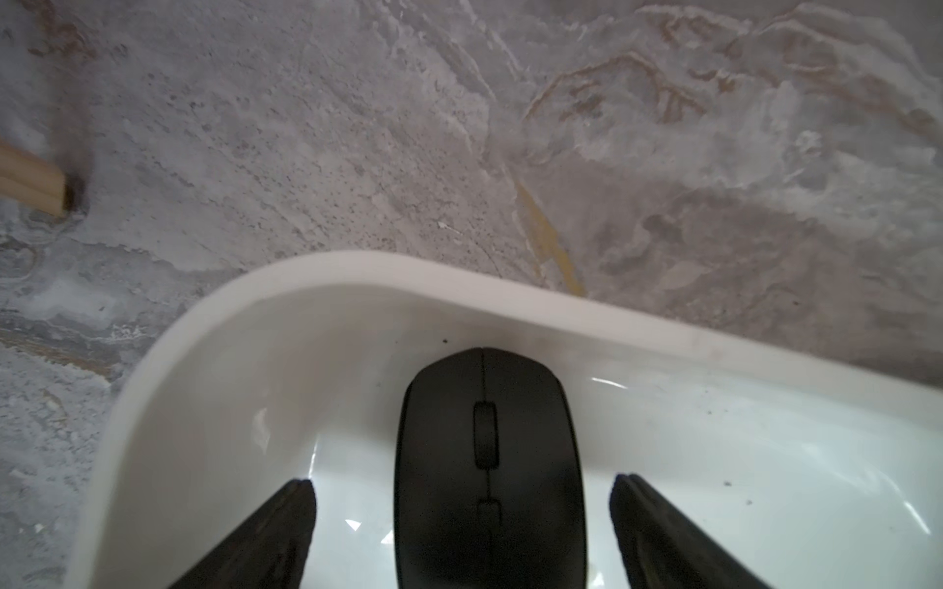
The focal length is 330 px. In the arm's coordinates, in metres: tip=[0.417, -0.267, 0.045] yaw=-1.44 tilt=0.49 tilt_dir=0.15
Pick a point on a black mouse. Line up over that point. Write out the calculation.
Black mouse: pixel (489, 514)
Spot straight below the gripper: (463, 487)
Error right in the picture: about 0.006 m
Error up in the picture: about 0.001 m
Picture right, in the arm's axes = (cos(yaw), sin(yaw)) = (cos(-1.44), sin(-1.44)) = (0.130, -0.991)
Picture up, in the arm's axes = (-sin(yaw), cos(yaw)) = (0.991, 0.130)
Move = error right * picture right + error up * picture up = 0.006 * (0.130, -0.991) + 0.001 * (0.991, 0.130) = (0.002, -0.006) m
Target = tip + move = (0.417, -0.267) + (0.002, -0.006) = (0.419, -0.273) m
Length of the move = sqrt(0.002^2 + (-0.006)^2) = 0.006 m
Lined up already (within 0.02 m)? 0.006 < 0.02, so yes
